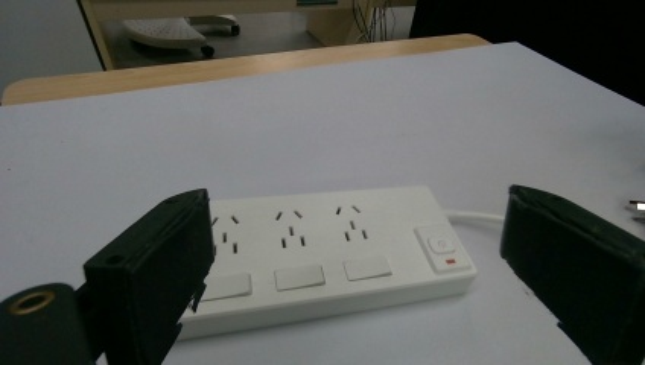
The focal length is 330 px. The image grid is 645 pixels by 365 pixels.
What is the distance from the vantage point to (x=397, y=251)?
223 millimetres

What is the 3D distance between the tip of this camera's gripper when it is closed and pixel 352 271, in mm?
107

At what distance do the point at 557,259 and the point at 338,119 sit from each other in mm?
312

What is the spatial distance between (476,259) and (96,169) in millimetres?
318

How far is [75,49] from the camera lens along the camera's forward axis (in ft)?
3.78

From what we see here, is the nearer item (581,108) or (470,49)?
(581,108)

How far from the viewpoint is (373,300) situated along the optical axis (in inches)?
8.16

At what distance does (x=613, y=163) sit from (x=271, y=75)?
42.2 cm

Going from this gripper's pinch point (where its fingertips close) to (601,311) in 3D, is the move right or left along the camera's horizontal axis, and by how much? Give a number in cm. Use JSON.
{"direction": "right", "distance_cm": 4.5}

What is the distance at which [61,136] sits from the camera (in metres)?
0.30

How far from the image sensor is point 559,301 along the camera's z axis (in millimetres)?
75

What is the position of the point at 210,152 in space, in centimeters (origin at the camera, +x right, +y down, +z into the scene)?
(-10.2, -2.7, 30.6)

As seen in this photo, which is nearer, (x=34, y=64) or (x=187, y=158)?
(x=187, y=158)

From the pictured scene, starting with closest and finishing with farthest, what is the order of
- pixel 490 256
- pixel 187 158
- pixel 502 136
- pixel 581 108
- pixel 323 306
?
pixel 323 306 < pixel 490 256 < pixel 187 158 < pixel 502 136 < pixel 581 108

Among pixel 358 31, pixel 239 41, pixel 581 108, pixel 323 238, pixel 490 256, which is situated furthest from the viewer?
pixel 239 41

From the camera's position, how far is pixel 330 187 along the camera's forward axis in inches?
11.48

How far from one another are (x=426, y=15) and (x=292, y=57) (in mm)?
1035

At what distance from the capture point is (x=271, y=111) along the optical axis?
36.6 cm

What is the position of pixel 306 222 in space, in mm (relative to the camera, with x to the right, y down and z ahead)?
(-10, 29, 231)

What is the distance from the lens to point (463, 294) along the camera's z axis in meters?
0.23

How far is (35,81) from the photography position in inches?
15.29

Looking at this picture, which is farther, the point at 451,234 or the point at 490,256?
the point at 490,256

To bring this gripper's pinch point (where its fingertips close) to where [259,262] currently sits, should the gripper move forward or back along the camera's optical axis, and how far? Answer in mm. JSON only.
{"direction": "forward", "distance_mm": 92}

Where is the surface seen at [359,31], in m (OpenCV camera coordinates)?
(0.193, -0.753, 1.638)

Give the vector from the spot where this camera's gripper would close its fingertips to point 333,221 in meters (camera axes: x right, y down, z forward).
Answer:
(-0.002, 0.021, 0.123)

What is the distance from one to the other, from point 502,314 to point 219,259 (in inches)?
7.63

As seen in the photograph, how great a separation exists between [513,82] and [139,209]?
1.757 ft
